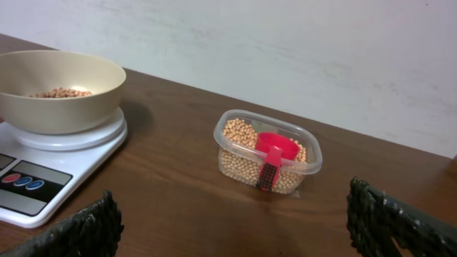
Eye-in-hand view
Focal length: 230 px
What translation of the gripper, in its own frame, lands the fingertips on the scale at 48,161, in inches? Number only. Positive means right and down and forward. [-8.5, 3.2, 6.4]
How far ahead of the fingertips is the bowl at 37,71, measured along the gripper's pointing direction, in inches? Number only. 11.0
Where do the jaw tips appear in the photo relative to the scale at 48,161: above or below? below
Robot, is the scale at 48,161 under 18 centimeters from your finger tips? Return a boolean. false
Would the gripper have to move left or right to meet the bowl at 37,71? left
